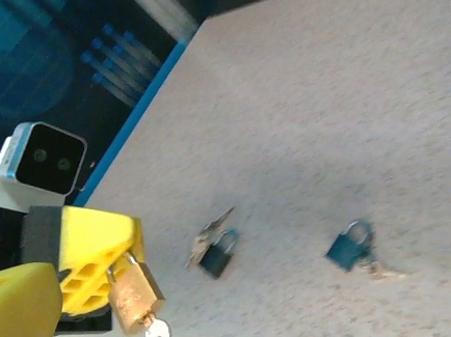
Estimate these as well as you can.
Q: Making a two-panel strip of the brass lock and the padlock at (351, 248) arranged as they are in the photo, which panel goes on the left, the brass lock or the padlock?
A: The brass lock.
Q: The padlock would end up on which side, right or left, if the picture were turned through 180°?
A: Left.
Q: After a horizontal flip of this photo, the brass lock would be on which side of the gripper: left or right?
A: Right.
